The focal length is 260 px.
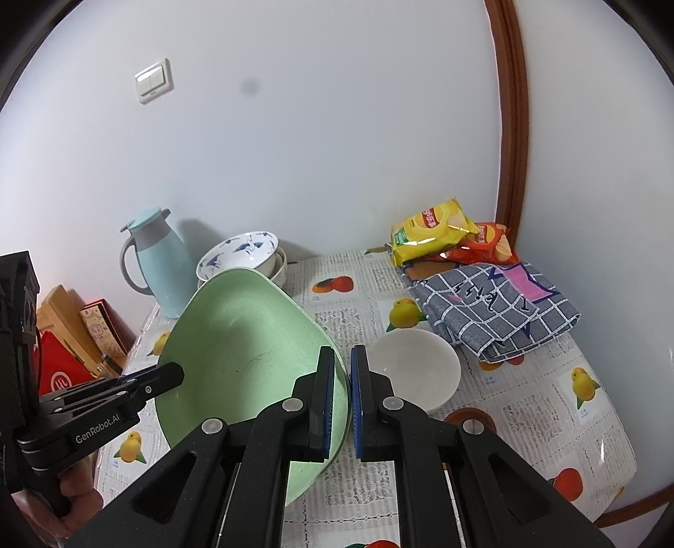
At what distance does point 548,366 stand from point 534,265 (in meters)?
0.360

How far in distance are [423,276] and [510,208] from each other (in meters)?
0.360

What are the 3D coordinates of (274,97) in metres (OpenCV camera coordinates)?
(-0.135, -0.376, 0.400)

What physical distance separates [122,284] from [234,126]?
57.0cm

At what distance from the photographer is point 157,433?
0.288 m

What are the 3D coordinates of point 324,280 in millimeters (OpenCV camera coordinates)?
(-38, -15, 541)

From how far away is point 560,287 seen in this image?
1.485 ft

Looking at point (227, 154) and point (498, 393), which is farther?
point (227, 154)

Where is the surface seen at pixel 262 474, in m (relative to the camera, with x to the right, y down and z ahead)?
(-0.020, 0.046, 0.049)

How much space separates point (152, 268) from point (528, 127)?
0.899 m

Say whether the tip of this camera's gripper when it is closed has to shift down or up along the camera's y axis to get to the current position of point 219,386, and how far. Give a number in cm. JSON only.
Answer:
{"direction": "down", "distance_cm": 3.5}

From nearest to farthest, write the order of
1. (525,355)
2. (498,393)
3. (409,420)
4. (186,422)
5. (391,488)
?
(409,420) → (186,422) → (391,488) → (498,393) → (525,355)

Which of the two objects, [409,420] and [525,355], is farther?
[525,355]

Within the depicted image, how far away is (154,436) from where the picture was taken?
0.933ft

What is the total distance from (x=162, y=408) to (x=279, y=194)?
483 mm

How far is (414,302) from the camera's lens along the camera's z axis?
447mm

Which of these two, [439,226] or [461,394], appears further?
[439,226]

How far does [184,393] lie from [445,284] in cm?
40.4

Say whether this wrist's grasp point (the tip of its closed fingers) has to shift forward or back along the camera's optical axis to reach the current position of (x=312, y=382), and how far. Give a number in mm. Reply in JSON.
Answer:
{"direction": "back", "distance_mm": 33}

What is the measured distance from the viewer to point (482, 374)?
32.1 cm

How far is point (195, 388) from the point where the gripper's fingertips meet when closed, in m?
0.124

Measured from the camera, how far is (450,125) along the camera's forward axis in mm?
472

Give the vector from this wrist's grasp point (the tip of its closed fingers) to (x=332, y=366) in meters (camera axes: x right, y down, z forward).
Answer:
(-0.006, -0.003, -0.022)

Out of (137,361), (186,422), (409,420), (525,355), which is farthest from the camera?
(137,361)

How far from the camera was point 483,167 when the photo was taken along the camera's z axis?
1.762 feet

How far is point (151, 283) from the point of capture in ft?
1.453

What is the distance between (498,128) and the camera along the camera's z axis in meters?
0.473
